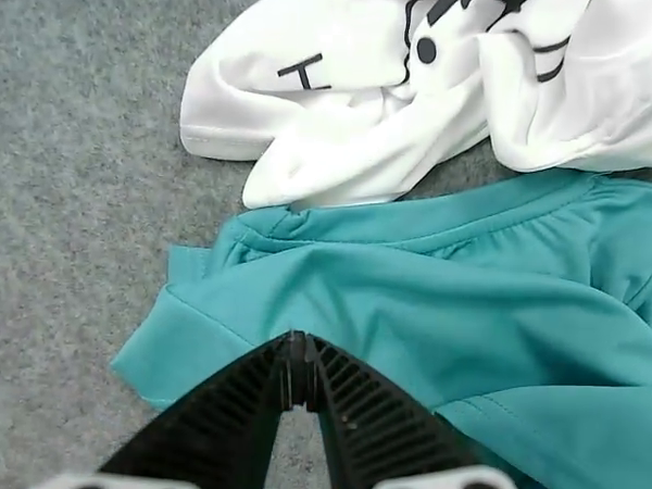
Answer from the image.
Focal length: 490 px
In this photo, does the teal shirt located at (x=419, y=296) lie less than 0.49 m from the point the shot was taken from? Write 1 for yes and 0 for no. -> 1
What distance separates the spot at (x=525, y=97) from the teal shirt located at (x=419, y=296) (m)? -> 0.088 m
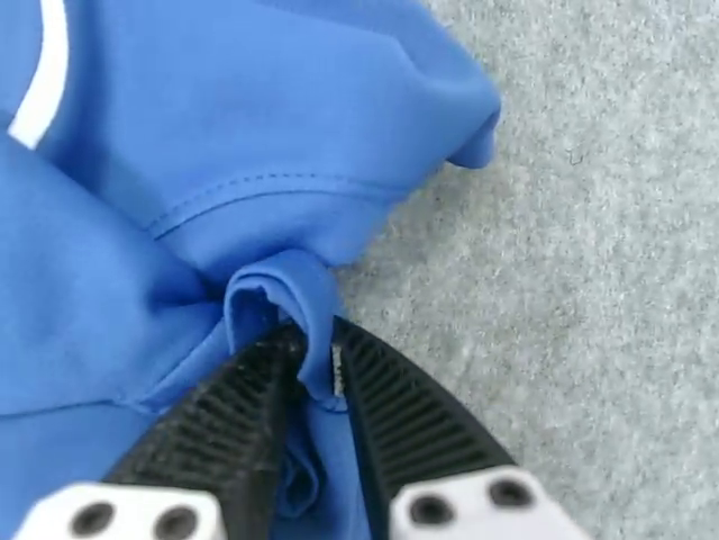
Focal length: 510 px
In this photo, does the blue shirt located at (x=226, y=147) lie less than 0.3 m from the point the shot was taken from? Write 1 for yes and 0 for no. -> 1
What distance separates the spot at (x=242, y=428) from the blue shirt located at (x=226, y=147) (m)? -> 0.065 m
